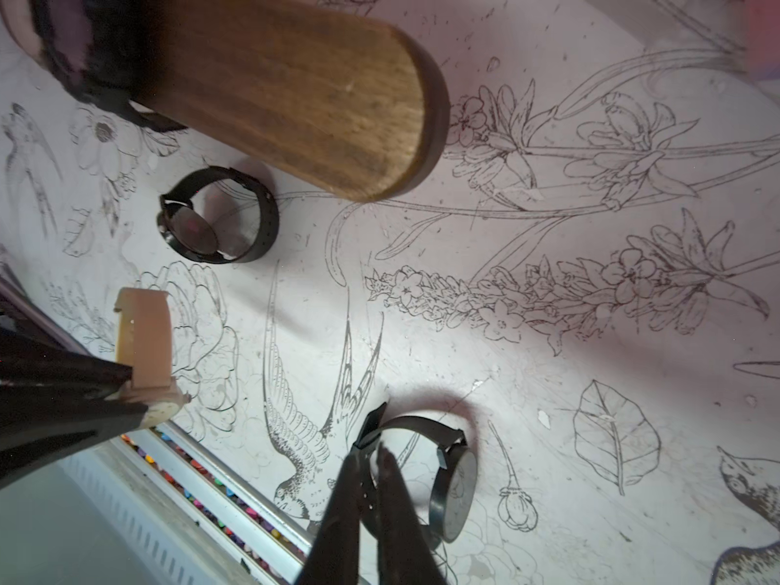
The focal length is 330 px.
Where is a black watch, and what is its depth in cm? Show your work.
Position in the image: (188, 234)
Opposite edges: (161, 209), (278, 221)
Apparent size = √((278 − 161)² + (221 − 209)²) = 118 px
True size ≈ 7.4 cm
Depth = focal length × true size / apparent size = 330 × 7.4 / 118 = 20.7 cm
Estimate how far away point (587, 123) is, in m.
0.147
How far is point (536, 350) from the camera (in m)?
0.163
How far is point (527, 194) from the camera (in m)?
0.159
